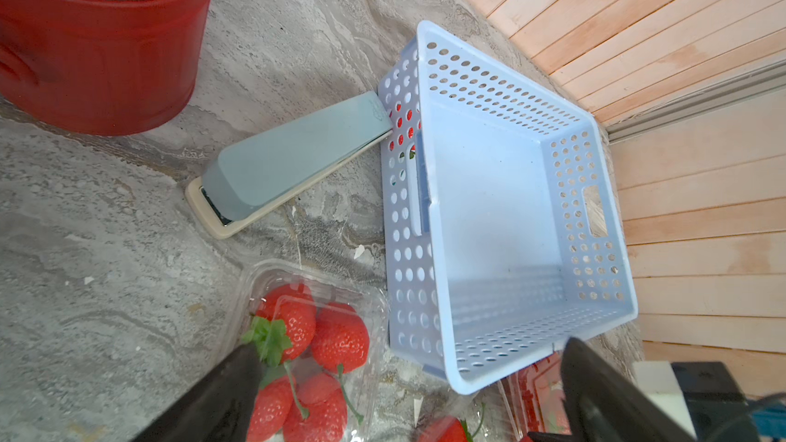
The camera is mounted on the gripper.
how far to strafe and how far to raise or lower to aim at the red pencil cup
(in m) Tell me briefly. Shift 0.122 m to the left and 0.071 m up.
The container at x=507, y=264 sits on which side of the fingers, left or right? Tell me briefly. Right, I think.
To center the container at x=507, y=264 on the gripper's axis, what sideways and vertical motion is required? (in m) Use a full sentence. It's 0.118 m to the right and 0.167 m down in the gripper's frame.
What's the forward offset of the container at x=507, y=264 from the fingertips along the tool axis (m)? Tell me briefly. 0.225 m along the approach axis.
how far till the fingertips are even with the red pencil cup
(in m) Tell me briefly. That'd be 0.063 m.
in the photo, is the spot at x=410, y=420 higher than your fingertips No.
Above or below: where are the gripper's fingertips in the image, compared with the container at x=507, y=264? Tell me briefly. The gripper's fingertips appear below the container at x=507, y=264 in the image.
